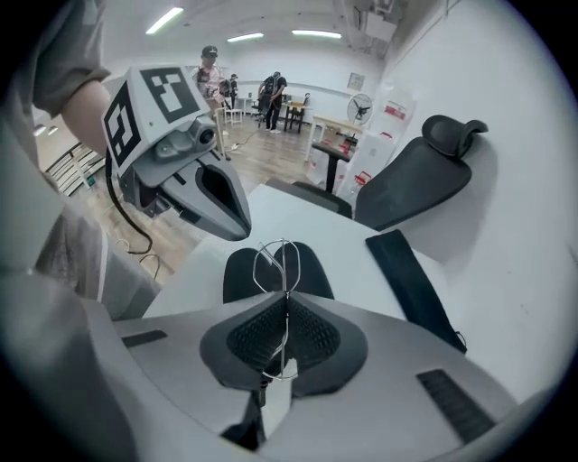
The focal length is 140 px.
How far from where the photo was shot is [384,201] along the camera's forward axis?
0.537 metres

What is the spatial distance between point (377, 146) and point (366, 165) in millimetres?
208

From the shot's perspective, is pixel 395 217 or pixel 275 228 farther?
pixel 395 217

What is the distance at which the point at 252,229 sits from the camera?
0.264 m

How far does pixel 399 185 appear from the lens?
48.3cm

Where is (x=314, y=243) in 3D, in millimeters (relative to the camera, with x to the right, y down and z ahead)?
(49, 28, 269)

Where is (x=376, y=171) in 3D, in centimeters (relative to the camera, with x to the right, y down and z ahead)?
(83.1, -55.2, 114.4)

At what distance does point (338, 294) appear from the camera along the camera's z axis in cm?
21.1

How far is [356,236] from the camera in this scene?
0.295 meters

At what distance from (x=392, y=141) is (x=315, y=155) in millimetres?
1032

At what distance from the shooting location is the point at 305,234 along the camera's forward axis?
0.279 metres

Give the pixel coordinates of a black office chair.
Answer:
(415, 176)

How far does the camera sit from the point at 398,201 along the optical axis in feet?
1.436

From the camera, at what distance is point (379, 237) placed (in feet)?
0.922

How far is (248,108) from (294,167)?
5054mm

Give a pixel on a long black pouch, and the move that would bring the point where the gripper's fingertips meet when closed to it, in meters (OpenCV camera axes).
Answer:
(411,281), offset (0.261, 0.056, 0.116)

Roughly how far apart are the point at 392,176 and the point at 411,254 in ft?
1.616

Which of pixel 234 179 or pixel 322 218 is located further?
pixel 322 218

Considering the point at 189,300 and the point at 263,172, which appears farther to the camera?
the point at 263,172

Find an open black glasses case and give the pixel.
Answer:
[312, 266]
